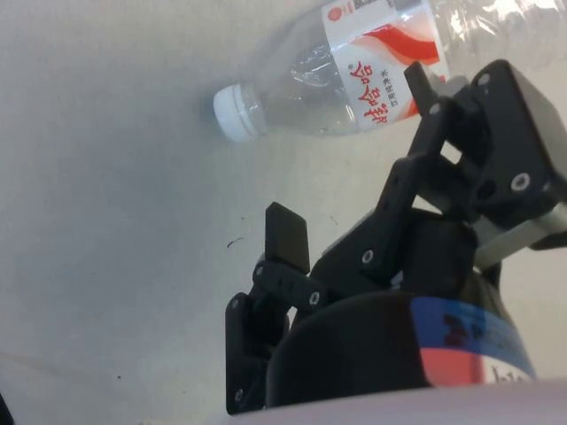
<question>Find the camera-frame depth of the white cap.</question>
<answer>Maybe 12 inches.</answer>
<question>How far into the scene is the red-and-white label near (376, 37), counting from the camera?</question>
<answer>Approximately 10 inches.</answer>
